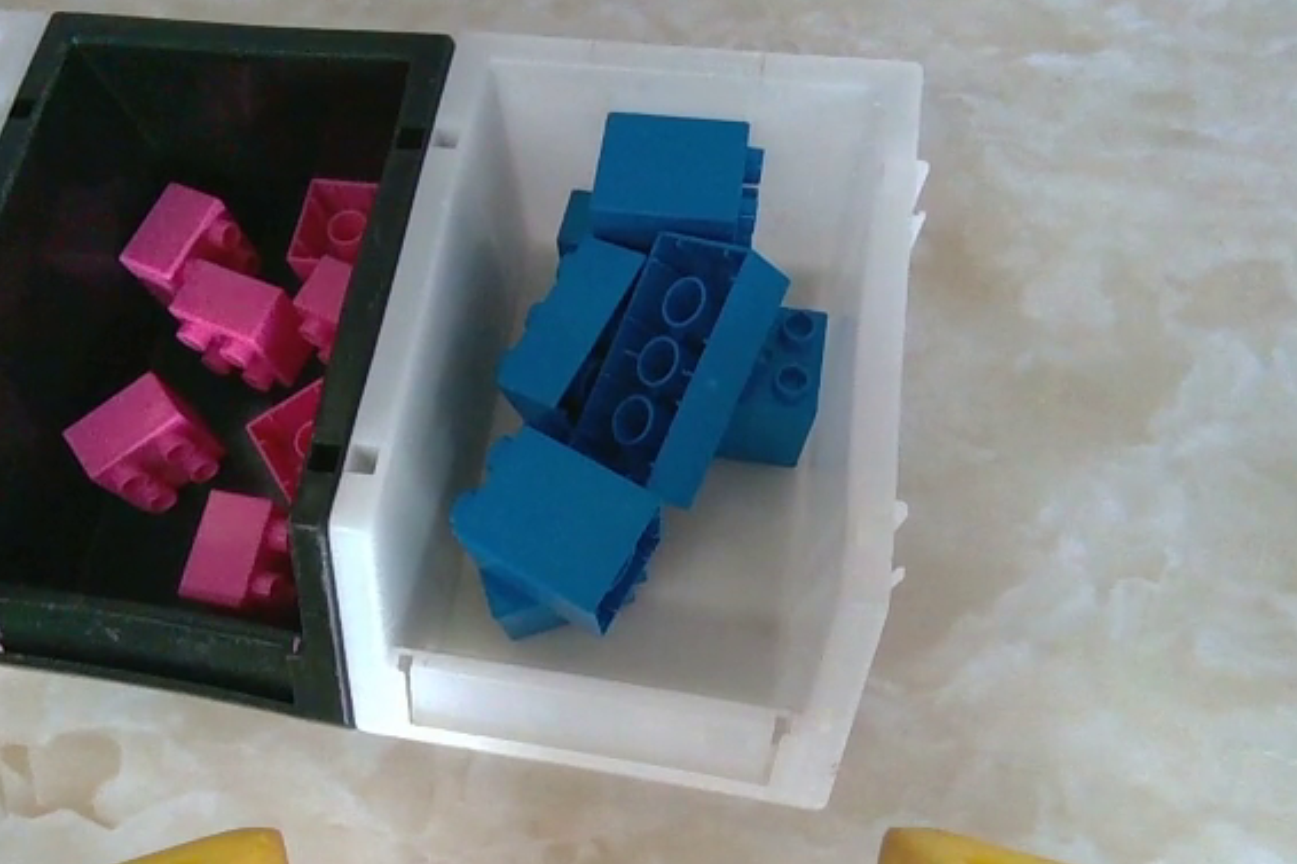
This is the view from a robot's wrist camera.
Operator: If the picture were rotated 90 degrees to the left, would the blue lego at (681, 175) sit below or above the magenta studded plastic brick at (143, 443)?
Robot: above
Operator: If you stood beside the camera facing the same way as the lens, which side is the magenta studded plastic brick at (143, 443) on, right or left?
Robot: left
